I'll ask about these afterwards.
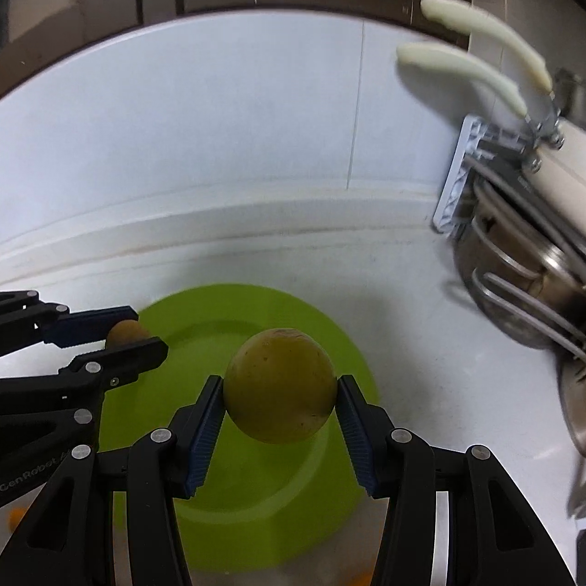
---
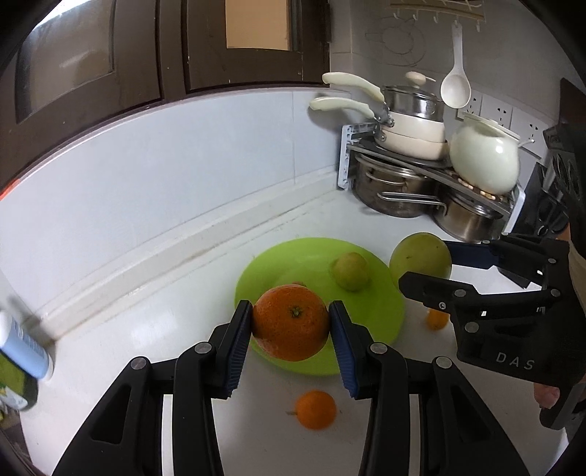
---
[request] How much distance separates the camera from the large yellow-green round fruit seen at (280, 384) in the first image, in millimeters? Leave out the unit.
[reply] 97
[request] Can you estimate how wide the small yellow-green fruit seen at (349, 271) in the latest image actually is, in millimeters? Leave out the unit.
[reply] 49
